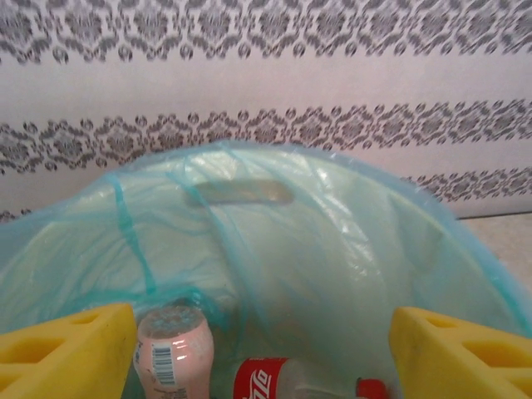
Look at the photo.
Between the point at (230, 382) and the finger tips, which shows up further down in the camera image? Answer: the point at (230, 382)
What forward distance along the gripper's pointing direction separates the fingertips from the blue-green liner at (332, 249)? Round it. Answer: 15 centimetres
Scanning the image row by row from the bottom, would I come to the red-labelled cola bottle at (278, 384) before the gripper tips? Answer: yes
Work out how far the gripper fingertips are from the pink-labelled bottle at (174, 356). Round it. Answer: 20 centimetres
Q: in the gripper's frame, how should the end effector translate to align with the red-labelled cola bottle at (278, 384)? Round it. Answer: right 1 centimetre, then down 20 centimetres
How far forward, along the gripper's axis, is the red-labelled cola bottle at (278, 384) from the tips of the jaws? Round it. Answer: 12 centimetres
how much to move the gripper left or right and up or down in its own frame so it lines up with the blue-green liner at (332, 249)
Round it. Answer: right 6 centimetres; down 7 centimetres
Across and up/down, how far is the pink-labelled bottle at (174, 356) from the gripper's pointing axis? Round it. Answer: left 7 centimetres; down 15 centimetres
